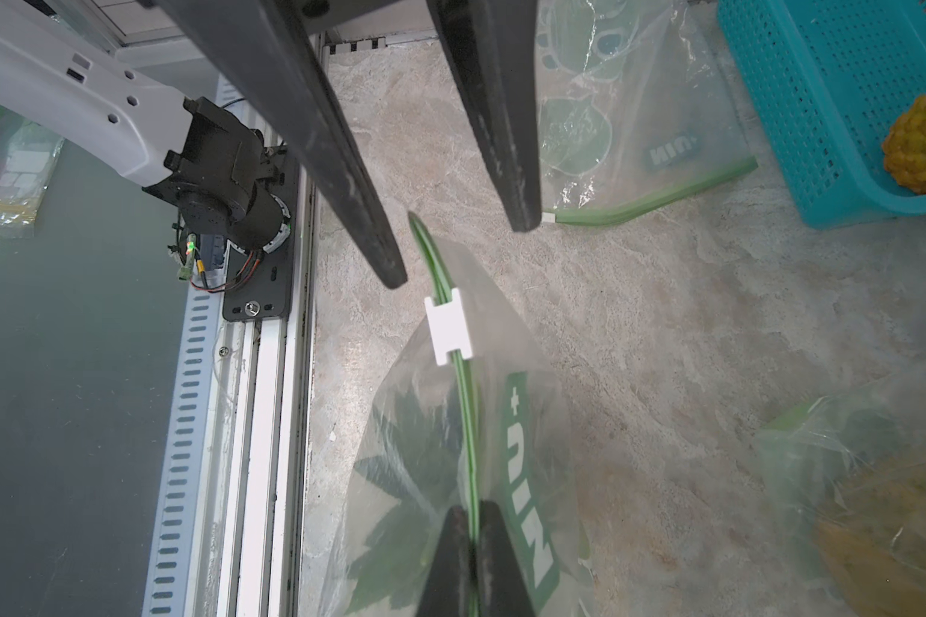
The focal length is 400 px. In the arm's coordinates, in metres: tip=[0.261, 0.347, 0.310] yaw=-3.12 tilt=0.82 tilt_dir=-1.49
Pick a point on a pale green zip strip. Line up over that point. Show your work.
Pale green zip strip: pixel (593, 218)
Spot straight below the gripper: (490, 473)
Gap right in the image ≈ 0.109 m
Gap up in the image ≈ 0.233 m
Image right, in the arm's axes = (cos(yaw), sin(yaw)) = (cos(-3.12), sin(-3.12)) = (-1.000, -0.022)
Image up, in the arm's axes = (-sin(yaw), cos(yaw)) = (0.022, -1.000)
Move = gap right · image right + gap up · image up = 0.109 · (-1.000, -0.022) + 0.233 · (0.022, -1.000) = (-0.104, -0.235) m
Target = tip + move = (0.261, 0.347) + (-0.104, -0.235) = (0.157, 0.112) m
Distance to move = √((-0.104)² + (-0.235)²) = 0.257 m
Already lined up (within 0.02 m)? 0.257 ≥ 0.02, so no
